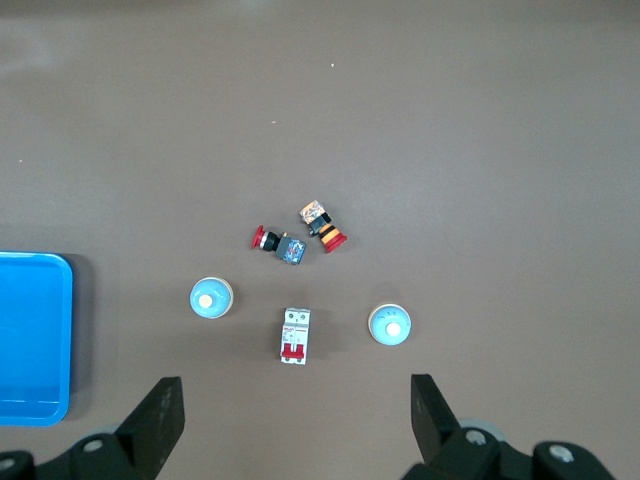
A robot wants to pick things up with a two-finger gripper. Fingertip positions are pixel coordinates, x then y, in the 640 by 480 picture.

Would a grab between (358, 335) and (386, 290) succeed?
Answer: No

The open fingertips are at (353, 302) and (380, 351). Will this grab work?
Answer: No

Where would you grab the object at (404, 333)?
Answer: [[367, 338], [409, 306]]

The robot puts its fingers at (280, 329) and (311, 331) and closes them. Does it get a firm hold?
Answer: Yes

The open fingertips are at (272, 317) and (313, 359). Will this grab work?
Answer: Yes

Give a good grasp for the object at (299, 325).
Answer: [[277, 329], [315, 332]]

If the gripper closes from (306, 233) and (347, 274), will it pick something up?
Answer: No

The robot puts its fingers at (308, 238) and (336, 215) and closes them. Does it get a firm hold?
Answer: Yes

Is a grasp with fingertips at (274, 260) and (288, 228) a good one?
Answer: Yes

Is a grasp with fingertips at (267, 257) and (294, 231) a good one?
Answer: Yes

